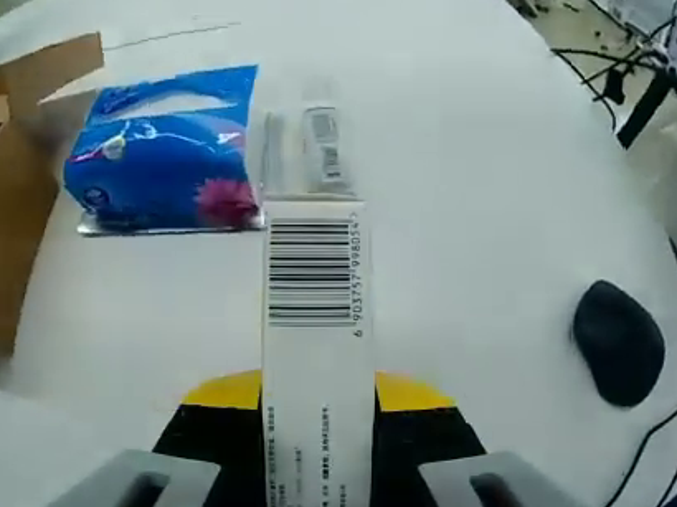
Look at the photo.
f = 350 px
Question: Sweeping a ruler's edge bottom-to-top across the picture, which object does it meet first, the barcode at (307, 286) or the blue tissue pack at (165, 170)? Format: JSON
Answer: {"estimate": "the barcode"}

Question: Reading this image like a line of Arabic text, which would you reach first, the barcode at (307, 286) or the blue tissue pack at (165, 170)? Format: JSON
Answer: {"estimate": "the barcode"}

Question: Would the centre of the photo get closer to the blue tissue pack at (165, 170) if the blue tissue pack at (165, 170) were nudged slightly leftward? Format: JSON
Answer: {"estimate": "no"}

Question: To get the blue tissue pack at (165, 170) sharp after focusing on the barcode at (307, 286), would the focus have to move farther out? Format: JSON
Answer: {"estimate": "yes"}

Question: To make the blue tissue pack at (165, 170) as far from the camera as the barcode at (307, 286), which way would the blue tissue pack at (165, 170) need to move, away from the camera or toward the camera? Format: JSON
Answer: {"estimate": "toward the camera"}

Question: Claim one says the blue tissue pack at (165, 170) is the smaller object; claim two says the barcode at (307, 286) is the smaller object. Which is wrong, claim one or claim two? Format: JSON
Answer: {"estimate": "claim one"}

